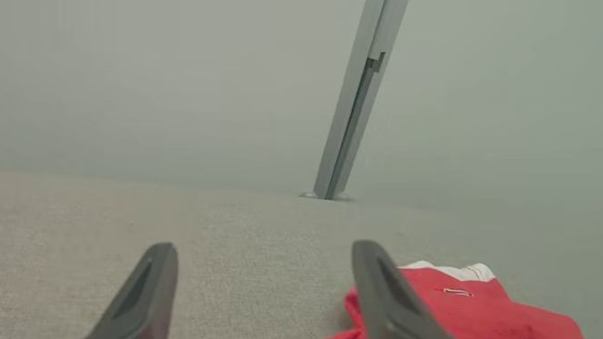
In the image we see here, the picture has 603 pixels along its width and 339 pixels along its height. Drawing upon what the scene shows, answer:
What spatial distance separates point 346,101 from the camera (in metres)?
0.767

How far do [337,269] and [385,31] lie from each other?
1.623 feet

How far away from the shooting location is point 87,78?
64.8cm

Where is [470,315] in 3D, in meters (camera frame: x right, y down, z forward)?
(0.099, 0.085, 0.255)

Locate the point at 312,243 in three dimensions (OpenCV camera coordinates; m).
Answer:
(0.010, 0.066, 0.394)

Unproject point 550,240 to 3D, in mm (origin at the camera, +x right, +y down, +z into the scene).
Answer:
(307, 88, 552)

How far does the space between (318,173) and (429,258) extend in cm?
40.8

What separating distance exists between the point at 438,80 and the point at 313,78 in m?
0.225

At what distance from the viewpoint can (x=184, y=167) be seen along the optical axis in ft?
2.424

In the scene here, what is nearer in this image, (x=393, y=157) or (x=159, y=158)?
(x=159, y=158)

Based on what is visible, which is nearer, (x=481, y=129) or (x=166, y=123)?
(x=166, y=123)

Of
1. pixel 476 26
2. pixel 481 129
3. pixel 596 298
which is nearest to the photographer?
pixel 596 298

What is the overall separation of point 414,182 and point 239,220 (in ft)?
1.781

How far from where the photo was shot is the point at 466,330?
24.6 centimetres

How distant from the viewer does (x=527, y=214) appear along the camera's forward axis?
95.9 centimetres

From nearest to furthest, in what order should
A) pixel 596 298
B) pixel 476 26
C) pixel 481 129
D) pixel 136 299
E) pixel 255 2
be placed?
pixel 136 299, pixel 596 298, pixel 255 2, pixel 476 26, pixel 481 129

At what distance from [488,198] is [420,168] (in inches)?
7.12

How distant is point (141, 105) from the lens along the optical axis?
681mm

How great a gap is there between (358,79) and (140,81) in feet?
1.139

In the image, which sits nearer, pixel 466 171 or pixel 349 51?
pixel 349 51

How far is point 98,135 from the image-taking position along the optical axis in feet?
2.239

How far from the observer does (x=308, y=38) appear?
704mm

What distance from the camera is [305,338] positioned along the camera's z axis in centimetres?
27.8
